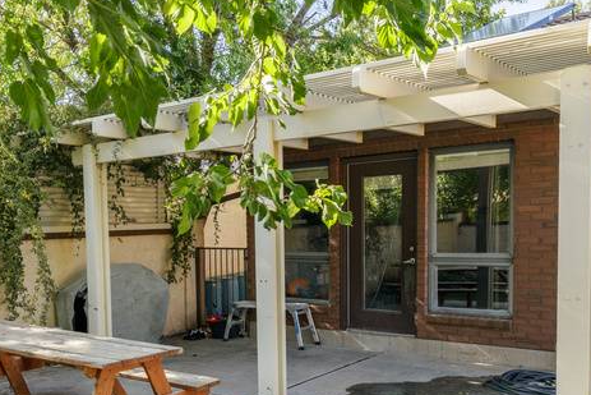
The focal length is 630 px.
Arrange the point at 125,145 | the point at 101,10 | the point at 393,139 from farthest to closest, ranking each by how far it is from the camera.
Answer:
the point at 393,139 → the point at 125,145 → the point at 101,10

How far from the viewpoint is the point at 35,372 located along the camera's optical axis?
672cm

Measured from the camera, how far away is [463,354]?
24.9 feet

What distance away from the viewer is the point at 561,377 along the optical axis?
14.3ft

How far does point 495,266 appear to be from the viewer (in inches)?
297

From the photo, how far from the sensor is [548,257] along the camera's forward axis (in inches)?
282

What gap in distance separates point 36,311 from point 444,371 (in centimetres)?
474

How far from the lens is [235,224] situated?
11.7m

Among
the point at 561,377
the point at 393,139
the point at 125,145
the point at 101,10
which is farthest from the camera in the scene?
the point at 393,139

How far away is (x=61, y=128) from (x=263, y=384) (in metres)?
3.41

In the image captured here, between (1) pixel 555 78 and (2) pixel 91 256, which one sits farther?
(2) pixel 91 256

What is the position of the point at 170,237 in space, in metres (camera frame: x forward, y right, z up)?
(9.43, -1.93, -0.61)

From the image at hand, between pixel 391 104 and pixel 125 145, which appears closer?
pixel 391 104

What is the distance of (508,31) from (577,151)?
4.45 m

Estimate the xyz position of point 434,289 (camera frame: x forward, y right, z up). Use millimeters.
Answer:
(7861, 1603, -1116)

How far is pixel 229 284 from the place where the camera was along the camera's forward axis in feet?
33.8

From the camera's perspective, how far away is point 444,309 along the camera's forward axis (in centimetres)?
779

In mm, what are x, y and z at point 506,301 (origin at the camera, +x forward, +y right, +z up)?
(7493, 2291, -1178)

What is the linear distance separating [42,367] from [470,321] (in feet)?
16.2

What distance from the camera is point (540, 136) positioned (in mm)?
7272

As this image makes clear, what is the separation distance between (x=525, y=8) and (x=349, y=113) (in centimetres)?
1074

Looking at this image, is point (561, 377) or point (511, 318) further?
point (511, 318)

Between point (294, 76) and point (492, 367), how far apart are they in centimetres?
538
